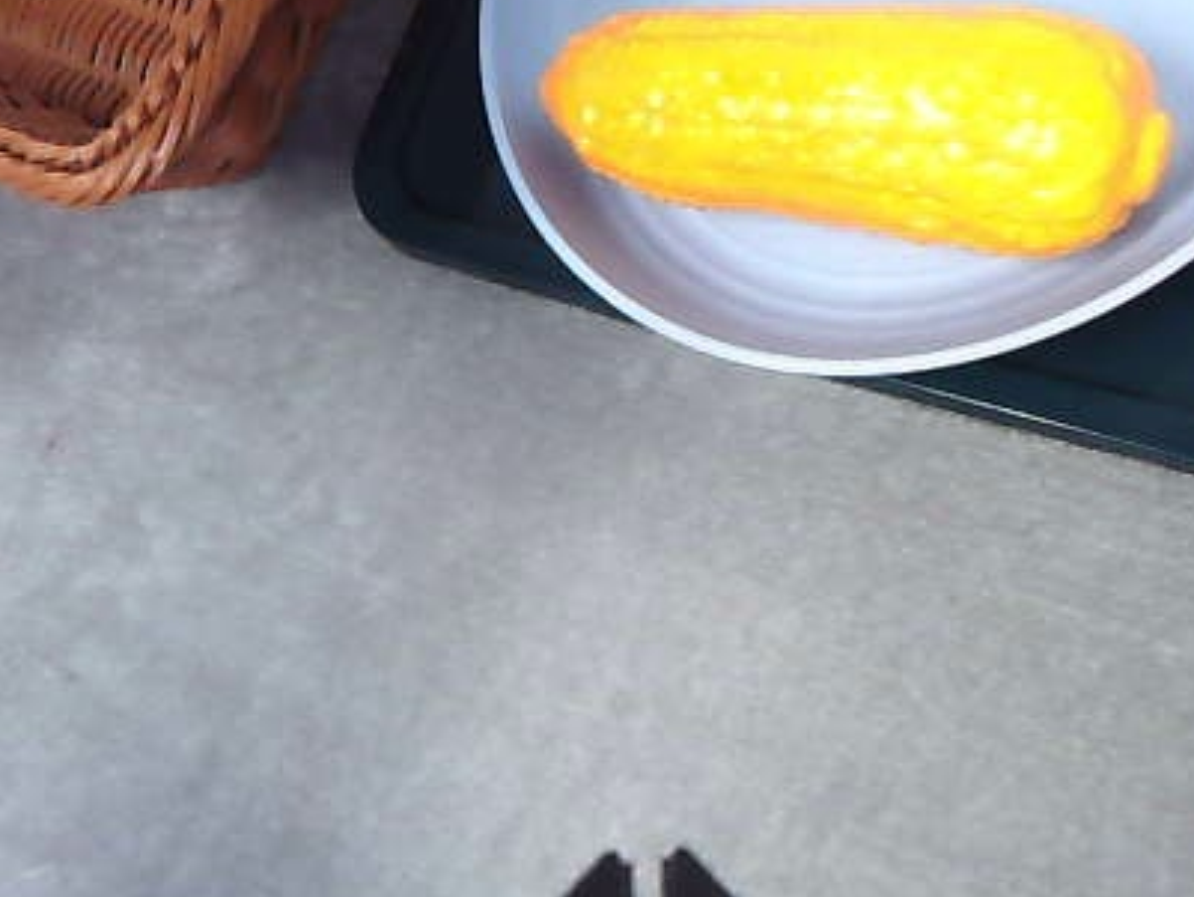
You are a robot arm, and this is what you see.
Question: Within the frame, could more equal-width items be lined up side by side to the right of the corn than to its left?
Answer: no

Question: Is the pixel column number of the corn higher than that of the image's centre column?
Answer: yes

